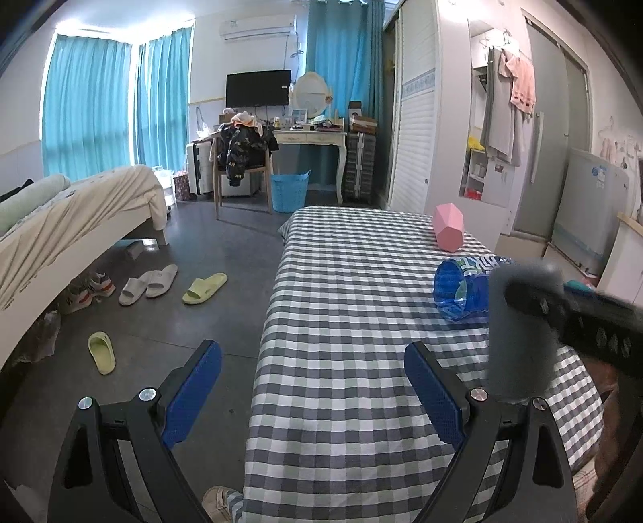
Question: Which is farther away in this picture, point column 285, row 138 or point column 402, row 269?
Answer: point column 285, row 138

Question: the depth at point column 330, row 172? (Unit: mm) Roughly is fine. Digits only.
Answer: 2492

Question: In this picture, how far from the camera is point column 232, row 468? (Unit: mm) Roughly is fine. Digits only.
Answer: 471

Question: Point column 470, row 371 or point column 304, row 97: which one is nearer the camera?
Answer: point column 470, row 371

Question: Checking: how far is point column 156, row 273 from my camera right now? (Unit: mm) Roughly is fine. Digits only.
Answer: 1122

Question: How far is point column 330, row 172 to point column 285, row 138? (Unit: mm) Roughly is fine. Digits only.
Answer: 672

